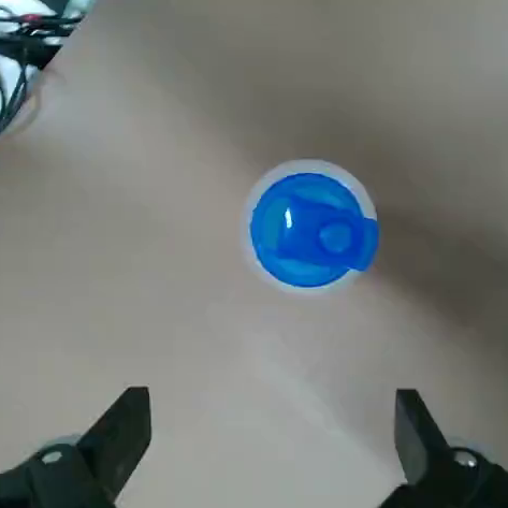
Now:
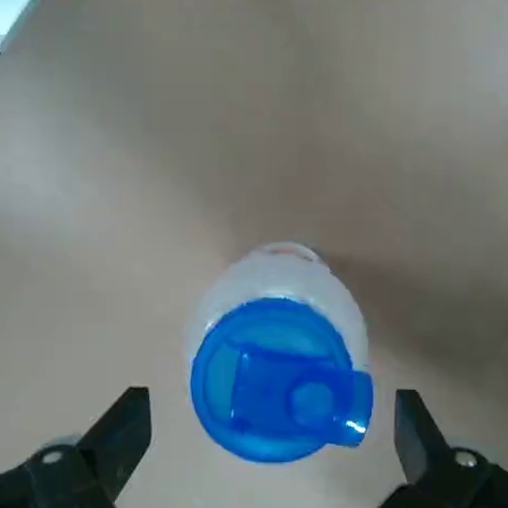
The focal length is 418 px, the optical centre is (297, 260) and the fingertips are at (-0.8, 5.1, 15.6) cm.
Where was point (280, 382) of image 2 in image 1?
[312, 228]
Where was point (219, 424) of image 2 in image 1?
[269, 256]
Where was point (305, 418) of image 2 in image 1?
[328, 254]
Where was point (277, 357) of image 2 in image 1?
[312, 205]
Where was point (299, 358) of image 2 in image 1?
[328, 206]
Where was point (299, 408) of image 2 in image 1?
[324, 247]
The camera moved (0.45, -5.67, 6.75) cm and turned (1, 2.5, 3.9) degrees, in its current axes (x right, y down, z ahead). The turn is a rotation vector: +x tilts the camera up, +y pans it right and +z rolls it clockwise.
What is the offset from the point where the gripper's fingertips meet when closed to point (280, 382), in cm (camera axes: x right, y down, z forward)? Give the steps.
Same point in image 1: (312, 228)
Lens distortion: small
Without the rotation = (312, 228) rotated by (-1, -2.5, -3.9) degrees = (292, 235)
Parallax in y = 235 − 382 = -147 px
Pixels from centre = 235 − 260 = -25 px
Depth = (focal length × move down − pixels from centre × move ahead) / parallax = (418 × (-5.67) − (-25) × 6.75) / (-147) = (-2370.06 − (-168.75)) / (-147) = -2201.31 / (-147) = 15.0 cm
Right of the camera = (x − centre x) × depth / focal length = (280 − 297) × 15.0 / 418 = -0.6 cm
Down from the camera = (y − centre y) × depth / focal length = (382 − 260) × 15.0 / 418 = 4.4 cm
From the fingertips = (right, down, depth) − fingertips = (-0.6, 4.4, 15.0) − (-0.8, 5.1, 15.6) = (0.2, -0.7, -0.6) cm
Between the fingers? yes
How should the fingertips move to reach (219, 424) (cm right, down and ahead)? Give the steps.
Same point in image 1: (269, 256)
Lens distortion: small
Without the rotation = (269, 256) rotated by (-1, -2.5, -3.9) degrees = (251, 266)
Parallax in y = 266 − 424 = -158 px
Pixels from centre = 266 − 260 = 6 px
Depth = (focal length × move down − pixels from centre × move ahead) / parallax = (418 × (-5.67) − 6 × 6.75) / (-158) = (-2370.06 − 40.5) / (-158) = -2410.56 / (-158) = 15.3 cm
Right of the camera = (x − centre x) × depth / focal length = (219 − 297) × 15.3 / 418 = -2.9 cm
Down from the camera = (y − centre y) × depth / focal length = (424 − 260) × 15.3 / 418 = 6.0 cm
From the fingertips = (right, down, depth) − fingertips = (-2.9, 6.0, 15.3) − (-0.8, 5.1, 15.6) = (-2.1, 0.9, -0.3) cm
Between the fingers? maybe
